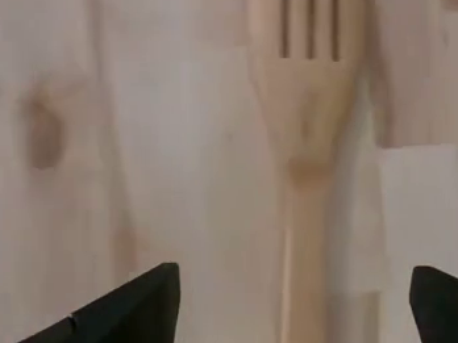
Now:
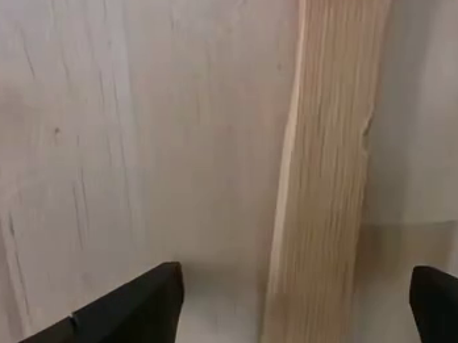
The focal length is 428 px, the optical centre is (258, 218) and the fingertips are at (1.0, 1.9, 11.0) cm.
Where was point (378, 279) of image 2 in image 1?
[339, 327]
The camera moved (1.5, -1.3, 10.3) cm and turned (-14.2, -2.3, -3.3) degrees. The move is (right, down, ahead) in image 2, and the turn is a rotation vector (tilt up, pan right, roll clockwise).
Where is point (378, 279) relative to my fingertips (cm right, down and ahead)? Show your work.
Same point in image 1: (339, 327)
Lens distortion: small
Corrected for the turn = (339, 327) rotated by (14.2, 2.3, 3.3) degrees = (351, 224)
Shift in y = 224 - 279 = -55 px
Pixels from centre = 224 - 218 = 6 px
Depth = (focal length * move down - pixels from centre * move ahead) / shift = (428 * (-1.3) - 6 * 10.3) / (-55) = (-556.4 - 61.8) / (-55) = -618.2 / (-55) = 11.2 cm
Right of the camera = (x - centre x) * depth / focal length = (378 - 258) * 11.2 / 428 = 3.1 cm
Down from the camera = (y - centre y) * depth / focal length = (279 - 218) * 11.2 / 428 = 1.6 cm
Offset = (right, down, depth) - fingertips = (3.1, 1.6, 11.2) - (1.0, 1.9, 11.0) = (2.1, -0.3, 0.2) cm
Between the fingers? maybe
